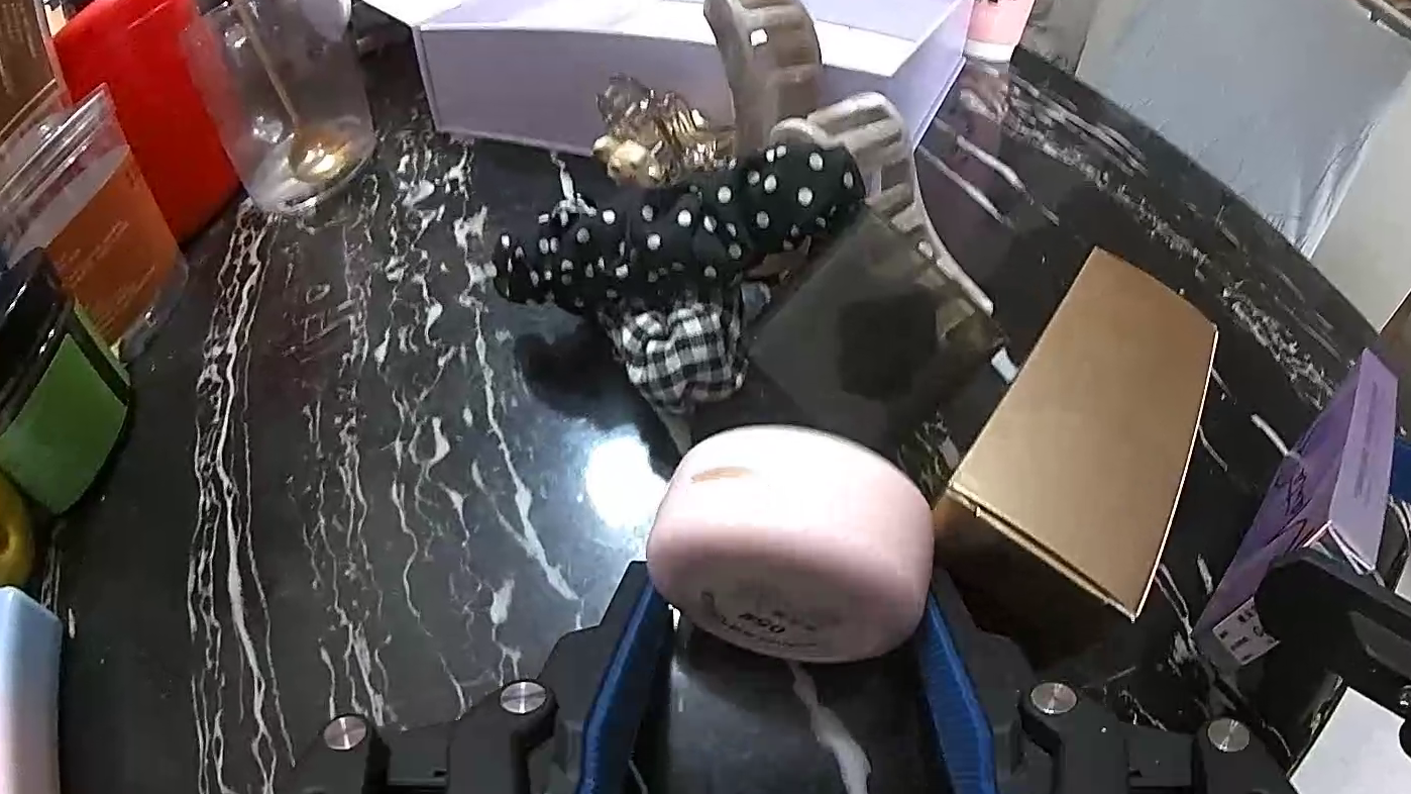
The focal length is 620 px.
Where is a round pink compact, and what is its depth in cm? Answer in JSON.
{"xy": [792, 543], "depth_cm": 8.4}
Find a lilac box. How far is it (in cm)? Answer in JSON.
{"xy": [1297, 511], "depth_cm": 9.9}
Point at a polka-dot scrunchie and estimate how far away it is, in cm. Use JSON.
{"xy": [652, 242], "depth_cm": 13.4}
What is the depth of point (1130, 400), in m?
0.122
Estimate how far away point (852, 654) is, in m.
0.104
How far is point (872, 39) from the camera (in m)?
0.335
